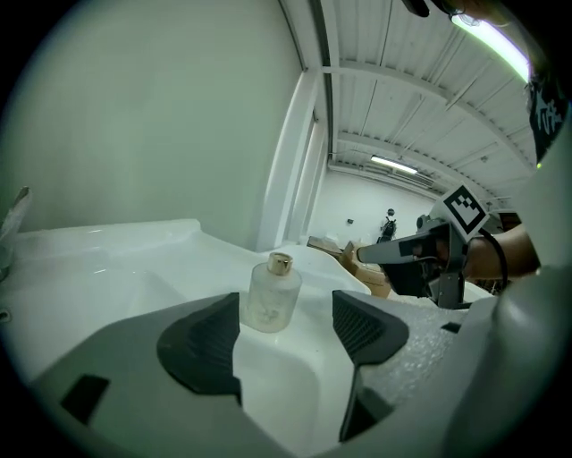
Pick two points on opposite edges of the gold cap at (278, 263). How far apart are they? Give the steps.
Real size ≈ 2.8 cm
Edges: (268, 260), (290, 267)
Size in the image = √((290 - 268)² + (267 - 260)²) = 23 px
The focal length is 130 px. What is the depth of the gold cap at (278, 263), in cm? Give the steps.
Depth = focal length × real size / size in the image = 130 × 2.8 / 23 = 15.8 cm
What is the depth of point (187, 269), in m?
0.242
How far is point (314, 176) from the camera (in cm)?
220.3
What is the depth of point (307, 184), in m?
2.223
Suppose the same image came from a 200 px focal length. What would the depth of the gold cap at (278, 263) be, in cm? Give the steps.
Depth = focal length × real size / size in the image = 200 × 2.8 / 23 = 24.3 cm
